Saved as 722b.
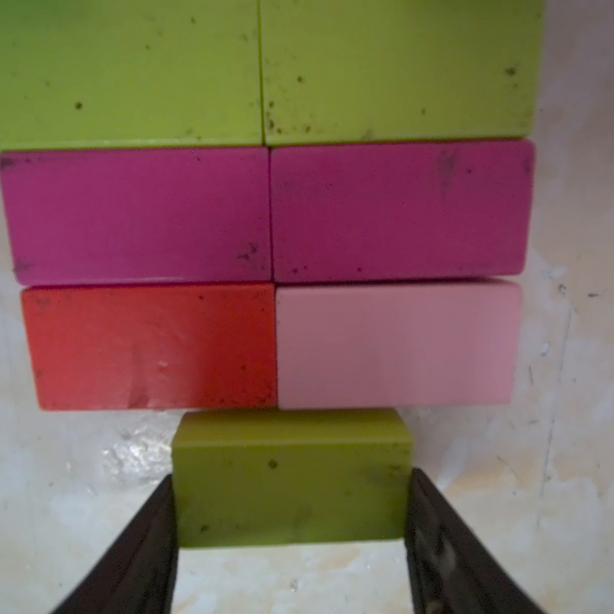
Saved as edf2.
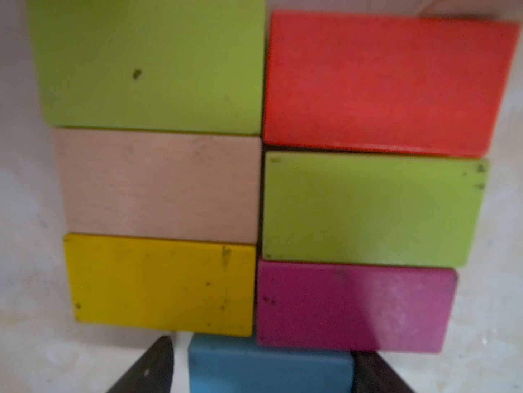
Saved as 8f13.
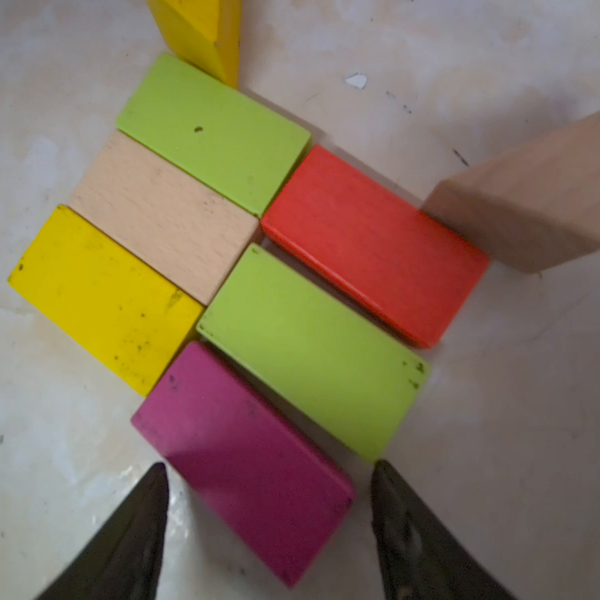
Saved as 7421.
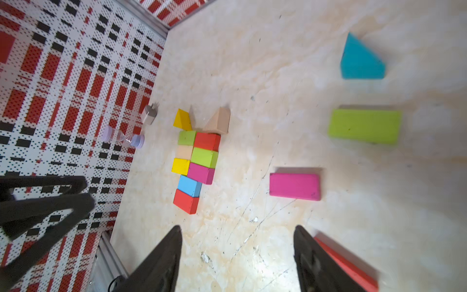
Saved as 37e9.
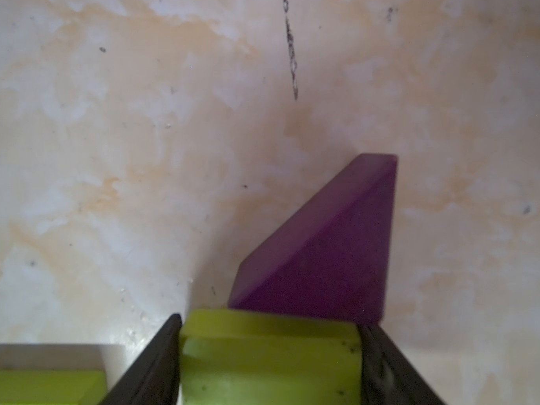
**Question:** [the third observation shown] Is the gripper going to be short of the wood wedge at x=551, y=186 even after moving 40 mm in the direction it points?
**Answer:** No

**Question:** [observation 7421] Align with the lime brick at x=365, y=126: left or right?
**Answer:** Right

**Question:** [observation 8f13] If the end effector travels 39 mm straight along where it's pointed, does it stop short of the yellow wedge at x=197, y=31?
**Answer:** Yes

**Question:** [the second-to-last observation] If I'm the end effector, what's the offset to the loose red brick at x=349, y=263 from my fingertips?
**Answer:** 113 mm right, 84 mm down, 34 mm forward

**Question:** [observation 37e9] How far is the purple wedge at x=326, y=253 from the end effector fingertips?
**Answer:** 46 mm

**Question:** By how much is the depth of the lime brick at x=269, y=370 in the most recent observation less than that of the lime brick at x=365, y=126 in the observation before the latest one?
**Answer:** 85 mm

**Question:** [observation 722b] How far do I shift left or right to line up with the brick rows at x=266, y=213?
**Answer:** 4 mm left

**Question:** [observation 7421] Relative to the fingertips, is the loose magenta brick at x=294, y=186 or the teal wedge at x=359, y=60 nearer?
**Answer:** The loose magenta brick

